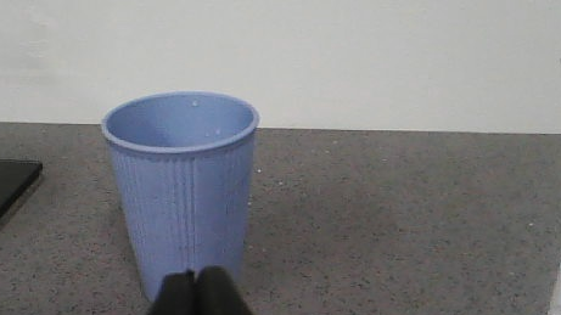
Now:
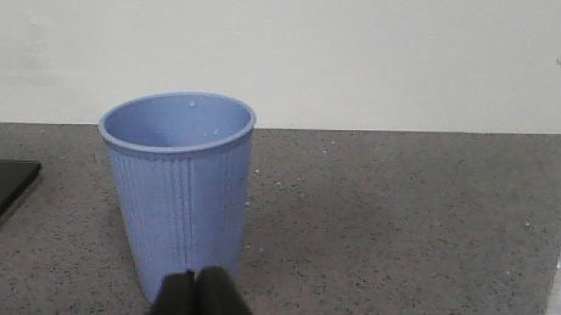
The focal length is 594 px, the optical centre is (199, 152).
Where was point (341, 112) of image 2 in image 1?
[343, 112]
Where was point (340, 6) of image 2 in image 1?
[342, 5]
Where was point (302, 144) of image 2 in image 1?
[304, 143]
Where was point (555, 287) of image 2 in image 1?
[558, 288]
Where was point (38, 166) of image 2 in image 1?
[39, 165]
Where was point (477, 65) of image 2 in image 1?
[480, 64]
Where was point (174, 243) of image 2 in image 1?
[176, 244]
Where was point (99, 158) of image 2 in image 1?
[100, 158]
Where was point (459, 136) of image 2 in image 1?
[462, 136]
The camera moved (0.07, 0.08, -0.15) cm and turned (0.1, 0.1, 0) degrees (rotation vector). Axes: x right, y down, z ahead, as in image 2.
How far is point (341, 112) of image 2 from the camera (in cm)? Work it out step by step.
Match in image 1: (343, 112)
Lens distortion: small
With the camera's turn undone = (343, 112) rotated by (-0.1, -0.1, 0) degrees = (342, 113)
Disparity in x = 342 - 341 = 1 px, too small to triangulate
Depth by eye ≈ 55.4 cm
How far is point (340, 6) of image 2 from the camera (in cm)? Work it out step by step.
Match in image 1: (342, 5)
Lens distortion: small
With the camera's turn undone = (342, 5) rotated by (-0.1, -0.1, 0) degrees = (341, 6)
Disparity in x = 341 - 340 = 1 px, too small to triangulate
Depth by eye ≈ 51.2 cm
